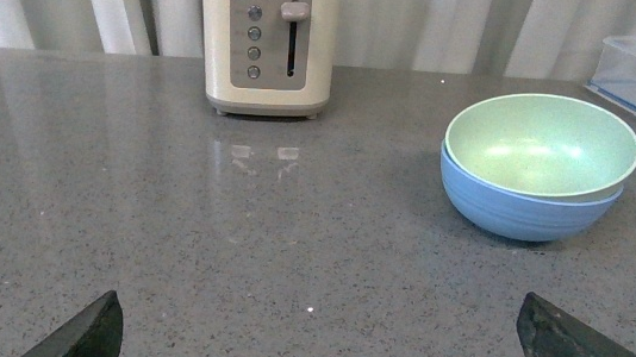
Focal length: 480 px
The along-axis distance from the fingertips to the green bowl at x=553, y=148 works out to 0.30 m.
The gripper's remaining advance to be level with the blue bowl at x=511, y=214 is 0.22 m.
To bring the tool in line with the blue bowl at x=511, y=214, nudge it right.
